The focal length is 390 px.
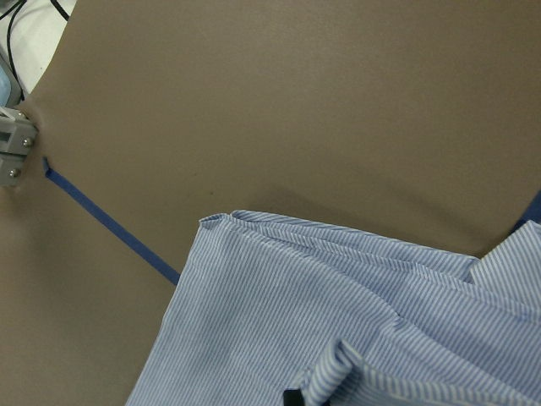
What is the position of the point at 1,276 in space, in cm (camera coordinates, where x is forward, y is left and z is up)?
(38.8, 26.9, -7.4)

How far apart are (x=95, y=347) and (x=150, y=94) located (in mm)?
224

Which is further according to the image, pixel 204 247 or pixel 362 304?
pixel 204 247

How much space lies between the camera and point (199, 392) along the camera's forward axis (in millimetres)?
294

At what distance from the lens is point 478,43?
0.235 m

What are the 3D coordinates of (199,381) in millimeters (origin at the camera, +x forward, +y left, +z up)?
(294, 54, -136)

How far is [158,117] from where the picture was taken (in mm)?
321

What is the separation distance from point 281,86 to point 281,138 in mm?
37

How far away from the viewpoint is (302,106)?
0.276 m

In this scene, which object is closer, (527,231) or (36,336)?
(527,231)

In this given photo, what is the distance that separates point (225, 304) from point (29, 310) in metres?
0.221

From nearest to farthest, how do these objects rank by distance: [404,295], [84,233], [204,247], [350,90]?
[404,295]
[350,90]
[204,247]
[84,233]

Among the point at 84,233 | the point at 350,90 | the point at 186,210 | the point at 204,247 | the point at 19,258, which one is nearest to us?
the point at 350,90

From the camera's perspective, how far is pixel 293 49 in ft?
0.916

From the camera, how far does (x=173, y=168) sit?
0.315 metres

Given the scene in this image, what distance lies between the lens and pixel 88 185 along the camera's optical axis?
0.347m

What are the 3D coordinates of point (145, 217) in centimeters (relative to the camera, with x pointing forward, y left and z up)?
(32.4, 10.4, -1.3)

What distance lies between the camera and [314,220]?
0.887 ft

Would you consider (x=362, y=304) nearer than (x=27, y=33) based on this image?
Yes

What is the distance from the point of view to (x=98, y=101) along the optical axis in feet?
1.132

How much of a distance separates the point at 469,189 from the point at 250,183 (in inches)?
5.71

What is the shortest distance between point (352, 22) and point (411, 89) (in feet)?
0.204

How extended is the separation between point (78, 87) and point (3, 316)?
238 millimetres
